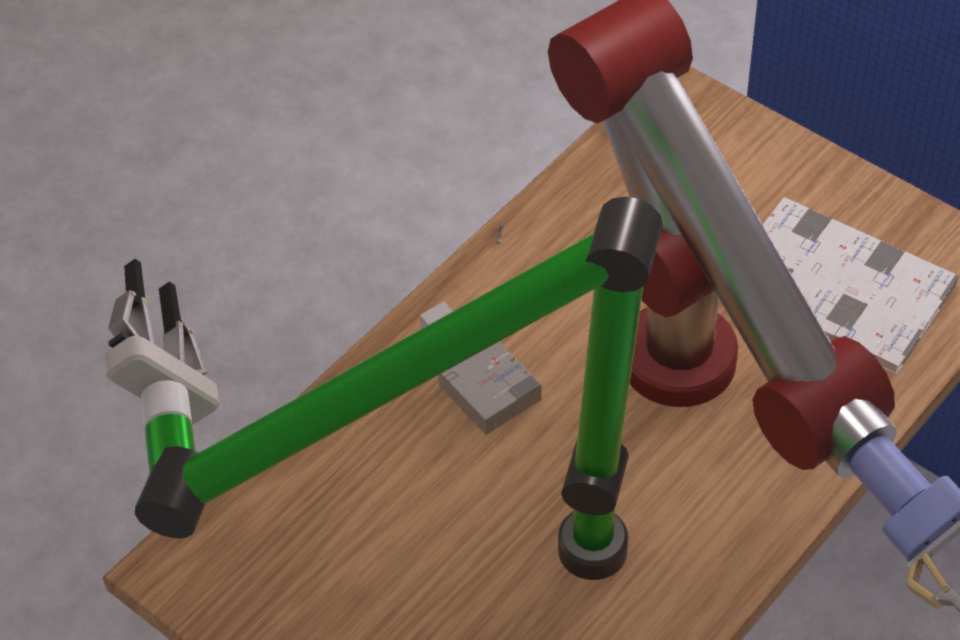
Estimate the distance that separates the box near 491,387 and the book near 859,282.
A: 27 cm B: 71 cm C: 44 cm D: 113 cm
C
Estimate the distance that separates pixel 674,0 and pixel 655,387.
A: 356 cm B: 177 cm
B
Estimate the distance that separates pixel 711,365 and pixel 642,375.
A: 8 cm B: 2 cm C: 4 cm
A
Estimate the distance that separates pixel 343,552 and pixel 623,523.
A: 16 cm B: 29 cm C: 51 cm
B
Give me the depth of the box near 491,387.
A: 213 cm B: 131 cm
A
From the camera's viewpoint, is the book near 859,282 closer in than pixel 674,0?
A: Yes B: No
A
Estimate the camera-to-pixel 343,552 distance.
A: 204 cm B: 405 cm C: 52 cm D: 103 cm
A
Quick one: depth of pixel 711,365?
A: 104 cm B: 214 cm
B
